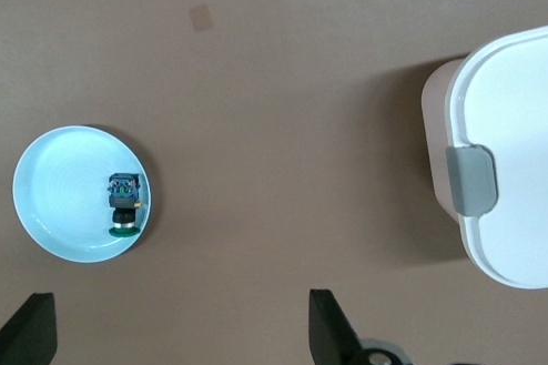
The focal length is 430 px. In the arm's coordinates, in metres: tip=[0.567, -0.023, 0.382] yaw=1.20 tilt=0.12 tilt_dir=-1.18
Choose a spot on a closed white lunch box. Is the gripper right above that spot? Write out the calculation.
Closed white lunch box: at (519, 143)
Where the gripper would land: (231, 132)
Gap right in the picture: about 0.258 m
Gap up in the picture: about 0.016 m (as if seen from straight overhead; perspective puts the point's pixel below the landing spot)
Picture right, in the arm's axes = (cos(yaw), sin(yaw)) = (cos(1.20), sin(1.20)) = (0.362, 0.932)
Picture up, in the arm's axes = (-sin(yaw), cos(yaw)) = (-0.932, 0.362)
Move = gap right * picture right + gap up * picture up = 0.258 * (0.362, 0.932) + 0.016 * (-0.932, 0.362) = (0.078, 0.246) m
New position = tip + move = (0.567, -0.023) + (0.078, 0.246) = (0.645, 0.223) m
Distance to move = sqrt(0.078^2 + 0.246^2) = 0.258 m
Lined up (within 0.02 m)? 0.258 >= 0.02, so no
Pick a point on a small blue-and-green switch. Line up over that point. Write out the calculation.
Small blue-and-green switch: at (124, 198)
Where the gripper would land: (231, 132)
Gap right in the picture: about -0.134 m
Gap up in the picture: about -0.078 m
Picture right, in the arm's axes = (cos(yaw), sin(yaw)) = (cos(1.20), sin(1.20)) = (0.362, 0.932)
Picture up, in the arm's axes = (-sin(yaw), cos(yaw)) = (-0.932, 0.362)
Move = gap right * picture right + gap up * picture up = -0.134 * (0.362, 0.932) + (-0.078) * (-0.932, 0.362) = (0.024, -0.153) m
New position = tip + move = (0.567, -0.023) + (0.024, -0.153) = (0.591, -0.176) m
Distance to move = sqrt(0.024^2 + (-0.153)^2) = 0.155 m
Lined up already (within 0.02 m)? 0.155 >= 0.02, so no
